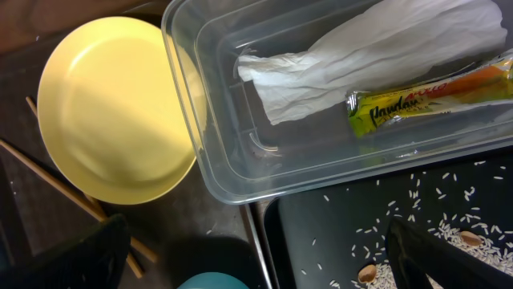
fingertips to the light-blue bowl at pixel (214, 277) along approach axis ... 4.4 in
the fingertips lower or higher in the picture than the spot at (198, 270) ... higher
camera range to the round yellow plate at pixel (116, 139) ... 11.1 in
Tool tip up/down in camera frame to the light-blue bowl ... down
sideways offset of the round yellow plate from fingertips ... left 5.9 in
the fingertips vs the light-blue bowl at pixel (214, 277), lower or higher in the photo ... higher
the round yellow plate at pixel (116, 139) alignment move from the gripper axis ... left 5.9 in; down 1.6 in
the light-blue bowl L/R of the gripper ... left
